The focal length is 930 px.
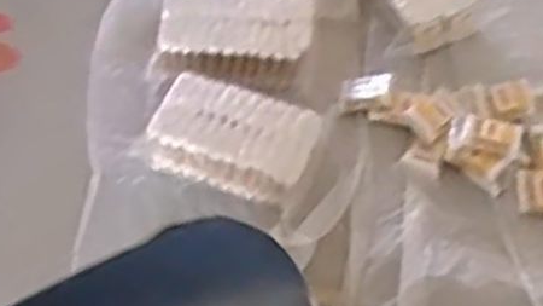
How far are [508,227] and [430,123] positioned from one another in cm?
16.7

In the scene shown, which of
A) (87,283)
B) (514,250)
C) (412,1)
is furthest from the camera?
(412,1)

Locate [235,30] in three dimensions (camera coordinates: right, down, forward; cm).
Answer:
(-4.7, -16.2, 123.9)

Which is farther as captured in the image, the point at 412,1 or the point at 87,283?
the point at 412,1

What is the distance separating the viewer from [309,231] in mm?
1144

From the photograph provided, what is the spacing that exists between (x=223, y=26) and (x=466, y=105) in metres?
0.337

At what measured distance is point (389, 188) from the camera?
46.57 inches

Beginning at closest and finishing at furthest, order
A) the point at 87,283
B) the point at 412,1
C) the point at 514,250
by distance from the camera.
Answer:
1. the point at 87,283
2. the point at 514,250
3. the point at 412,1

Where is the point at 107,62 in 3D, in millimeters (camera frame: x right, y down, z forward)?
(-226, -125, 1288)

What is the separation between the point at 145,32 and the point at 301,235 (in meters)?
0.377

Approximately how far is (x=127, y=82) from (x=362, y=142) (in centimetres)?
33.0

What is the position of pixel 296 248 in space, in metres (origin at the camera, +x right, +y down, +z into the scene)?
(0.031, 0.118, 1.143)

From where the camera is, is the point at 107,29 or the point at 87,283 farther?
the point at 107,29

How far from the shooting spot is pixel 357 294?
1.116 metres

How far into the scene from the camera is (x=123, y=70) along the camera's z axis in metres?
1.280

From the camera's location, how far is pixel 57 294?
51.6 centimetres

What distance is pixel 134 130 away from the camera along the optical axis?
49.44 inches

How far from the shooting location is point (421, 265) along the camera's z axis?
1124 mm

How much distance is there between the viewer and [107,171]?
1212 mm

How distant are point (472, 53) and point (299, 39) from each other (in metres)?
0.243

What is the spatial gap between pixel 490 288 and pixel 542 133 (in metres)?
0.224

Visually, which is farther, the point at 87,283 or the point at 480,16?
the point at 480,16

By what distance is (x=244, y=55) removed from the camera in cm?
124.3
